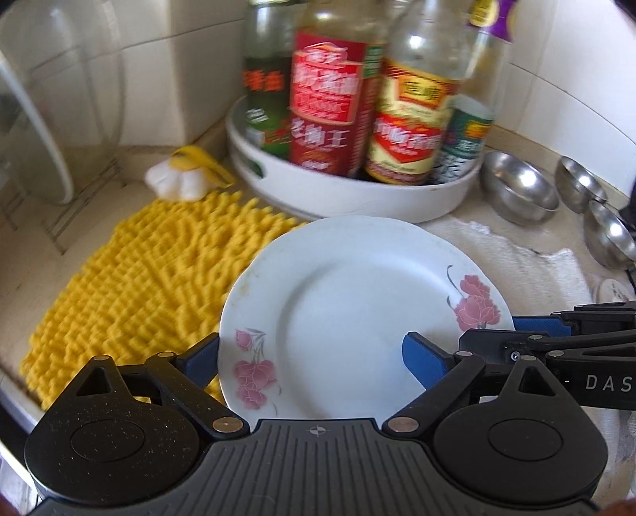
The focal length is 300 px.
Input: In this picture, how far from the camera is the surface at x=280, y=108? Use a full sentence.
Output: From the viewpoint of this photo, the surface at x=280, y=108 is 21.5 centimetres away.
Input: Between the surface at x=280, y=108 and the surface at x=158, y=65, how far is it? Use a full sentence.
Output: Measured in 3D, the distance from the surface at x=158, y=65 to the surface at x=280, y=108 is 12.9 centimetres.
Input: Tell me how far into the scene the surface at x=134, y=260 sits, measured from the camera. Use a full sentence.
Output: The camera is separated from the surface at x=134, y=260 by 20.2 centimetres.
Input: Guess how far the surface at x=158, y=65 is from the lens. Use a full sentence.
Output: In this image, the depth of the surface at x=158, y=65 is roughly 19.4 centimetres.
